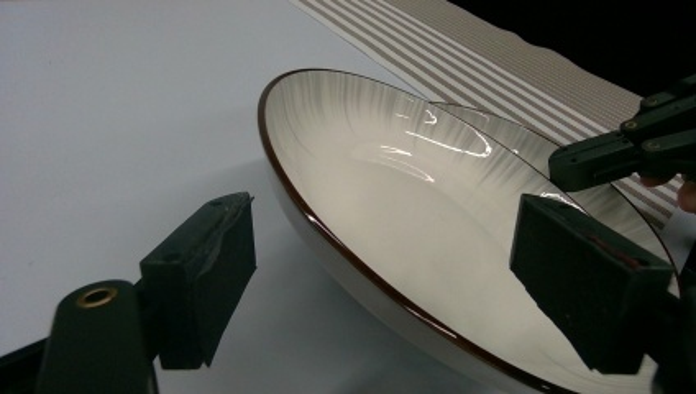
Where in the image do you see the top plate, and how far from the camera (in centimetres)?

<394, 204>, 20.8 cm

